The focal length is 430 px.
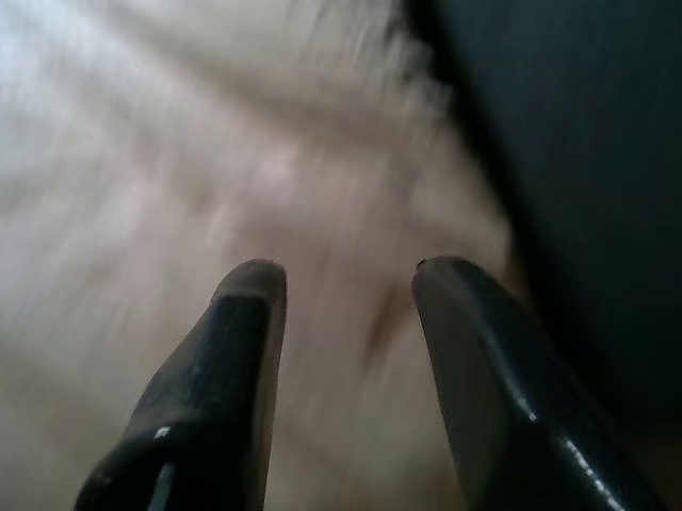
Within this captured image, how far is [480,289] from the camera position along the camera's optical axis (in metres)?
0.07

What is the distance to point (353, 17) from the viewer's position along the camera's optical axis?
0.828ft

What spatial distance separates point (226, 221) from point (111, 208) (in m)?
0.05

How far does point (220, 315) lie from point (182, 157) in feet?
0.53

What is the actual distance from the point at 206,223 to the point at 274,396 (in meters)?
0.13

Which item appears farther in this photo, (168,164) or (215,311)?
(168,164)

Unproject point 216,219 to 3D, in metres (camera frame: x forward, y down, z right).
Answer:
(0.187, -0.015, -0.054)

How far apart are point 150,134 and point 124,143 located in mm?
13

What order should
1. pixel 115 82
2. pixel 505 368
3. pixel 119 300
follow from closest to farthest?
pixel 505 368, pixel 119 300, pixel 115 82

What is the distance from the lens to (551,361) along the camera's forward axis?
60 mm

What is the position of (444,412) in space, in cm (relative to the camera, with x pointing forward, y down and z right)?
(8.4, 3.1, 2.1)

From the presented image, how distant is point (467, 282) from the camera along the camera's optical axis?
0.08 m

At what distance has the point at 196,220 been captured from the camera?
18.8 cm

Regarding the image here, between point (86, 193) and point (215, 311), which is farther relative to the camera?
point (86, 193)

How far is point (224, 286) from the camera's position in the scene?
7.9 centimetres

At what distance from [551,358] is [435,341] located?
31 millimetres

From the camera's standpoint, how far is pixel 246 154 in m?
0.21

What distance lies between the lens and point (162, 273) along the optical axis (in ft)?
0.57

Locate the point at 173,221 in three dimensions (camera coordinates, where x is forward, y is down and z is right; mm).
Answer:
(186, -15, -74)

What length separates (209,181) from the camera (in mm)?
198

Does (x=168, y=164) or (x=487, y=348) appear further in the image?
(x=168, y=164)

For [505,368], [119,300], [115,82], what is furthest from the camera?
[115,82]
